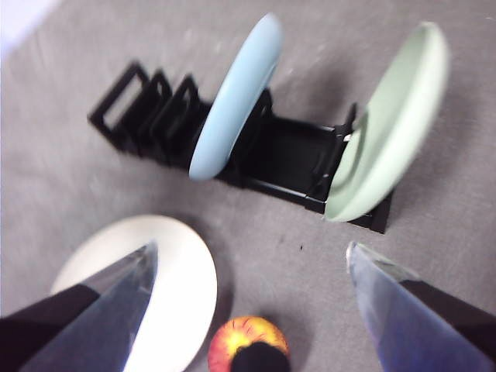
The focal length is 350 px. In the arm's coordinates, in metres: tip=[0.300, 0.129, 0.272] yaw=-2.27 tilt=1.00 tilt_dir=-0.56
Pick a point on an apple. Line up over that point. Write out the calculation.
Apple: at (243, 332)
Going straight down, the gripper lands at: (307, 364)
Offset right in the picture: about -0.051 m
Offset up in the picture: about 0.017 m
Picture right, in the arm's axes = (cos(yaw), sin(yaw)) = (cos(-2.27), sin(-2.27)) = (-0.644, -0.765)
Picture up, in the arm's axes = (-sin(yaw), cos(yaw)) = (0.765, -0.644)
Move = offset right * picture right + offset up * picture up = -0.051 * (-0.644, -0.765) + 0.017 * (0.765, -0.644) = (0.046, 0.028) m
New position = tip + move = (0.300, 0.129) + (0.046, 0.028) = (0.346, 0.157) m
Length of the move = sqrt(0.046^2 + 0.028^2) = 0.054 m
Lined up before moving (within 0.02 m)? 0.054 >= 0.02, so no
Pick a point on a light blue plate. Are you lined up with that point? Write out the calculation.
Light blue plate: at (249, 77)
Going straight down, the gripper lands at: (307, 364)
Offset right in the picture: about -0.020 m
Offset up in the picture: about 0.199 m
Picture right, in the arm's axes = (cos(yaw), sin(yaw)) = (cos(-2.27), sin(-2.27)) = (-0.644, -0.765)
Picture up, in the arm's axes = (-sin(yaw), cos(yaw)) = (0.765, -0.644)
Move = offset right * picture right + offset up * picture up = -0.020 * (-0.644, -0.765) + 0.199 * (0.765, -0.644) = (0.165, -0.113) m
New position = tip + move = (0.300, 0.129) + (0.165, -0.113) = (0.465, 0.016) m
Length of the move = sqrt(0.165^2 + (-0.113)^2) = 0.200 m
Lined up (within 0.02 m)? 0.200 >= 0.02, so no
